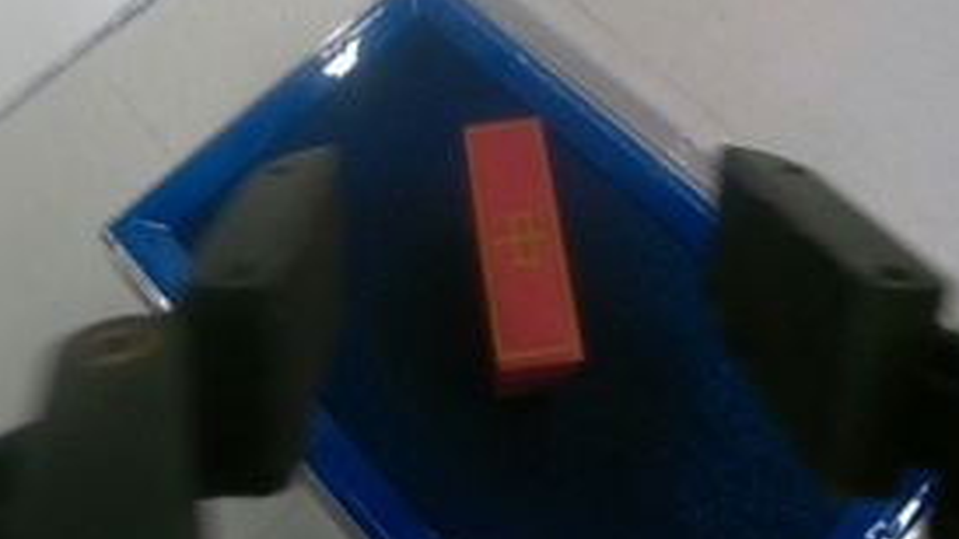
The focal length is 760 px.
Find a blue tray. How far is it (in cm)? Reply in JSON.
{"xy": [631, 477], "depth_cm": 12.3}
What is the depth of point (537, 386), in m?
0.123
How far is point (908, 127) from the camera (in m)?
0.160
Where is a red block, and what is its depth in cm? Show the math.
Location: (523, 246)
Opposite edges: (483, 261), (566, 250)
Span in the image = sqrt((566 - 483)^2 + (261 - 250)^2) = 84 px
Physical span: about 1.3 cm
Depth = focal length * physical span / span in the image = 760 * 1.3 / 84 = 11.8 cm
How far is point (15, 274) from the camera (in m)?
0.156
